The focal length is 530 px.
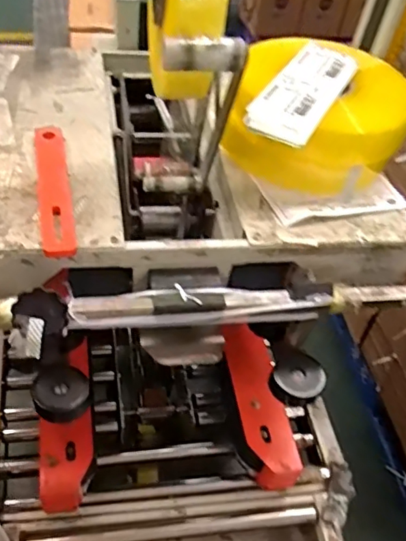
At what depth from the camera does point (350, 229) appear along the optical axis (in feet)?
2.509

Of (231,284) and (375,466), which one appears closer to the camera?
(231,284)

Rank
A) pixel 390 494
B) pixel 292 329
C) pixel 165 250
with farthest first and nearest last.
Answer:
pixel 390 494, pixel 292 329, pixel 165 250

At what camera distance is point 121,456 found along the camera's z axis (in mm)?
971

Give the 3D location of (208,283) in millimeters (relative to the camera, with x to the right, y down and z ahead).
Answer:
(7, 21, 718)

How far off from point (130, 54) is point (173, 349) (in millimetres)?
639

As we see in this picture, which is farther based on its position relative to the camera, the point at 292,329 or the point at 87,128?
the point at 87,128

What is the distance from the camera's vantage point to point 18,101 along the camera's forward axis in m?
0.895

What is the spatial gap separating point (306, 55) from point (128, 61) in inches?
14.51

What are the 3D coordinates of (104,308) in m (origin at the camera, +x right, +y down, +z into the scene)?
(-0.127, 0.050, 0.665)

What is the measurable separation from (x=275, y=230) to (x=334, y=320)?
115.2 centimetres

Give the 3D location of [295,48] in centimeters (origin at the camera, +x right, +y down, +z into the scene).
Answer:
(14.2, -33.8, 89.8)

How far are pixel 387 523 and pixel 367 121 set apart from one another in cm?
119.6

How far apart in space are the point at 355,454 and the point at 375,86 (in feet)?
3.722

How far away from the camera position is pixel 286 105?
0.766 m

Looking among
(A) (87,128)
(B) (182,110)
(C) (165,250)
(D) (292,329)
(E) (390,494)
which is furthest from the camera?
(E) (390,494)

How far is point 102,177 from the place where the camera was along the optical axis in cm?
77.6

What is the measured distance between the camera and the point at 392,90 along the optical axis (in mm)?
849

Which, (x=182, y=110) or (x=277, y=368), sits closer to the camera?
(x=277, y=368)

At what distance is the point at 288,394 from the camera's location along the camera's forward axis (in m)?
0.759

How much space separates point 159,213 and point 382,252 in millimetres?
347

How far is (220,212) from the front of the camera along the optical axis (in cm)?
81.1

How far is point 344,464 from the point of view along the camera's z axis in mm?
1008
